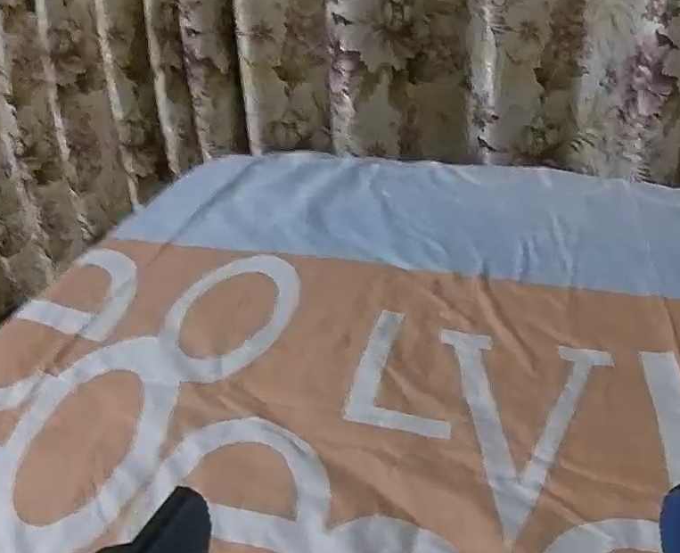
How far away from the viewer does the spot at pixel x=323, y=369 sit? 346 millimeters.
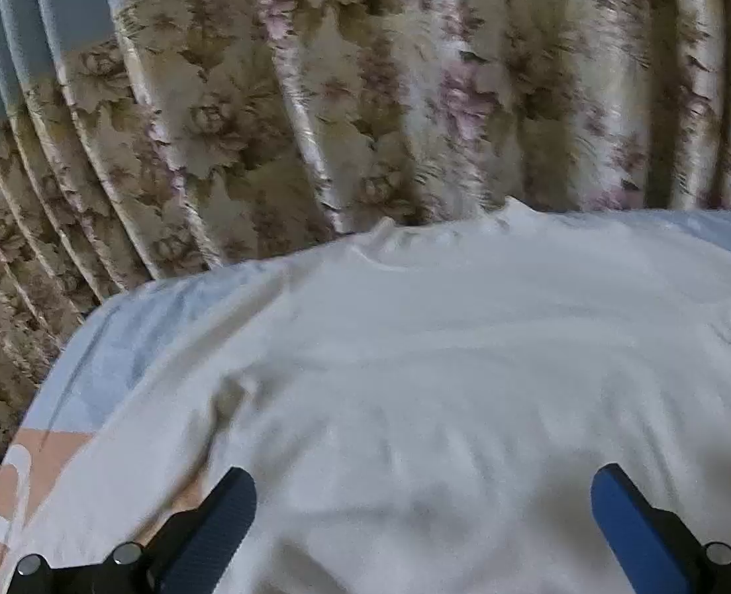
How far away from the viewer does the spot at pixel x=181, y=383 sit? 335 millimeters.
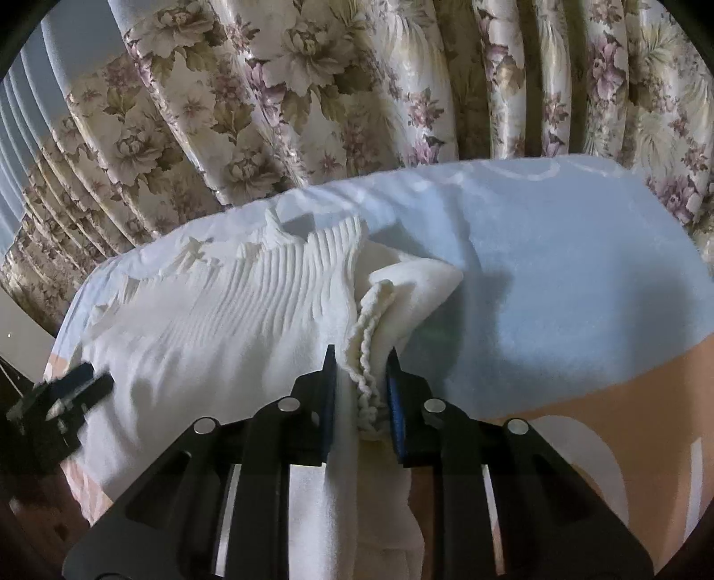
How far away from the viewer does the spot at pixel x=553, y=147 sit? 322 millimeters.
